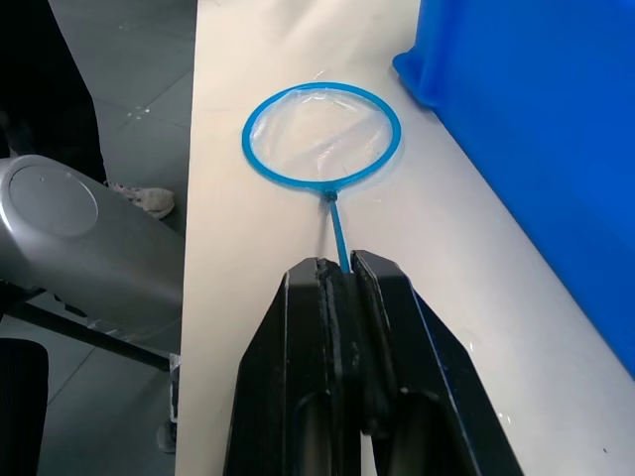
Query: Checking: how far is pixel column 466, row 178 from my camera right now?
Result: 17.1 centimetres
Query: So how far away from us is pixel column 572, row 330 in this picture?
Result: 13.1 centimetres
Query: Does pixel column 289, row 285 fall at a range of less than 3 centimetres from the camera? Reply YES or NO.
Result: NO
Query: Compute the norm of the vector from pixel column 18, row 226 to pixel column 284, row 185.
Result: 20.2 centimetres
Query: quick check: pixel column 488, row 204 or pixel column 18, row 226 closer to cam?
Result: Pixel column 488, row 204
